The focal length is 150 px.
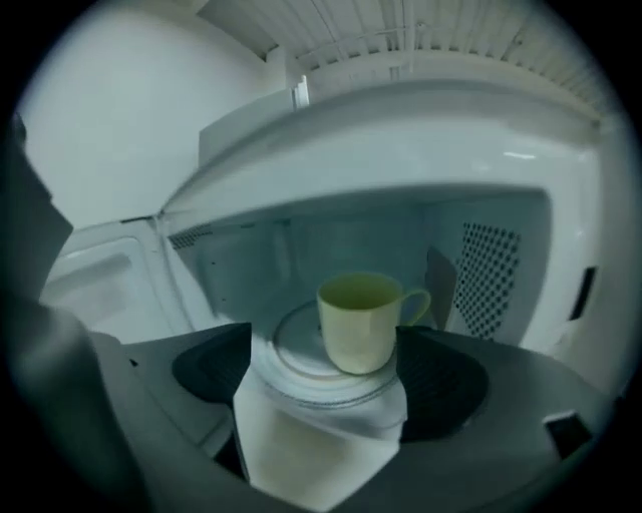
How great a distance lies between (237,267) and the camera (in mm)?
242

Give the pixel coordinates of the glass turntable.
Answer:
(301,366)

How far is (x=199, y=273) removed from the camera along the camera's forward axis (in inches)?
6.98

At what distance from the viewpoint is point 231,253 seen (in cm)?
23.0

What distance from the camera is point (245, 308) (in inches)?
9.93

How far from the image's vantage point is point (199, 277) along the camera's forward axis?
17.7 cm

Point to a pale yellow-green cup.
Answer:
[359,325]

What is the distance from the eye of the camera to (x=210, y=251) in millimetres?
196

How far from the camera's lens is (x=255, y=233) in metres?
0.273

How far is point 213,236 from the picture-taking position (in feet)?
0.645
